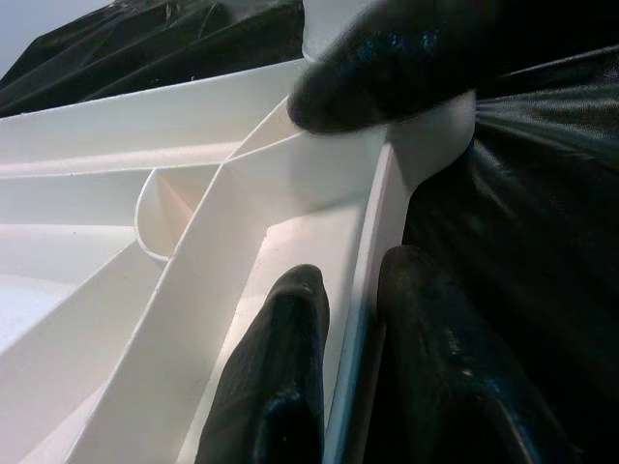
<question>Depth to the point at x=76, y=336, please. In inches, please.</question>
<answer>approx. 5.5 in</answer>
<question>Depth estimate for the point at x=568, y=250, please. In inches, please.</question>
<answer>approx. 4.5 in</answer>
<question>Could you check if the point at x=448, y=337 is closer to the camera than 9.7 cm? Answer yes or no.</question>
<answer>yes</answer>
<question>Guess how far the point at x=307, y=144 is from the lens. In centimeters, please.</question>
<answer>approx. 13.8 cm</answer>
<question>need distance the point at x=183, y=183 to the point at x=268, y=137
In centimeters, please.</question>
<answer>approx. 4.0 cm</answer>
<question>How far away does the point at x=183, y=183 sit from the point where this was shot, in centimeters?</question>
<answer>approx. 16.1 cm</answer>
